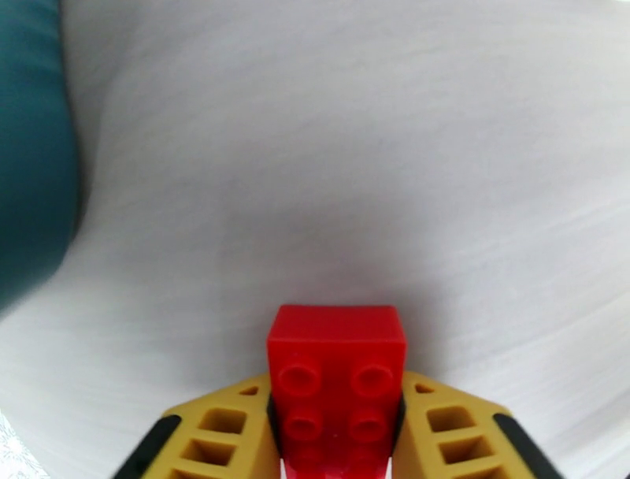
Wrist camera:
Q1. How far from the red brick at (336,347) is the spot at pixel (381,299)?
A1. 2.2 cm

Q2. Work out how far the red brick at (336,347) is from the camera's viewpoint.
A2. 6.5 cm

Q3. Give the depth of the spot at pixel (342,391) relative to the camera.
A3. 6.7 cm

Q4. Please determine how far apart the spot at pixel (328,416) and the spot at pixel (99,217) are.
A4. 8.5 cm

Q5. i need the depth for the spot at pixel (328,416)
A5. 6.8 cm

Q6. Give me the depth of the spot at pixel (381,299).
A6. 8.2 cm

